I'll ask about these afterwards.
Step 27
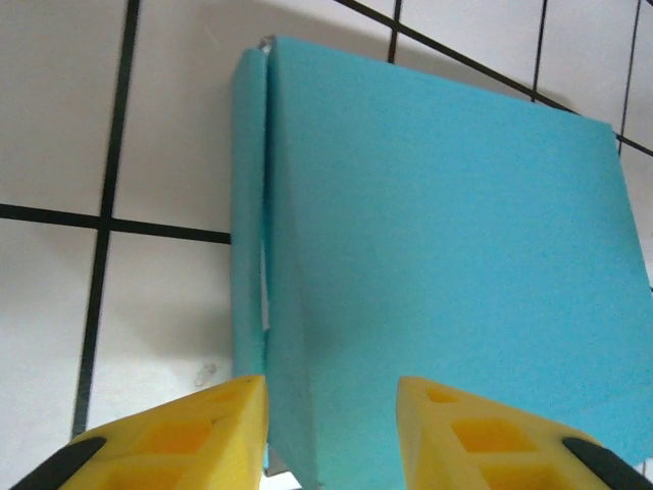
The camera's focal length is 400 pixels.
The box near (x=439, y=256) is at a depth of 14 centimeters.
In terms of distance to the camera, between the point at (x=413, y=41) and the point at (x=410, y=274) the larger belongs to the point at (x=413, y=41).
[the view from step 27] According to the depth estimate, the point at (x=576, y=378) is 16 centimeters from the camera.
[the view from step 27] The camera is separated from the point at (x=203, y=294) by 14 centimeters.
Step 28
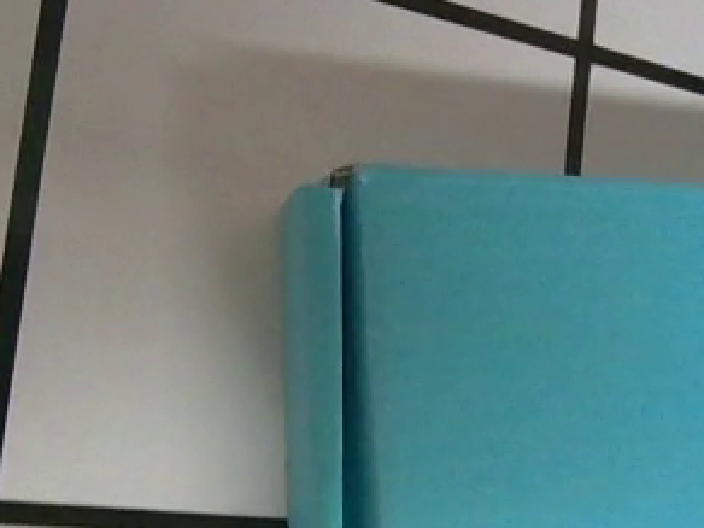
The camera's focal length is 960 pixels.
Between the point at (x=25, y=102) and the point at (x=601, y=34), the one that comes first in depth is the point at (x=25, y=102).
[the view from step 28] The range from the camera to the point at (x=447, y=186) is 15 centimeters.
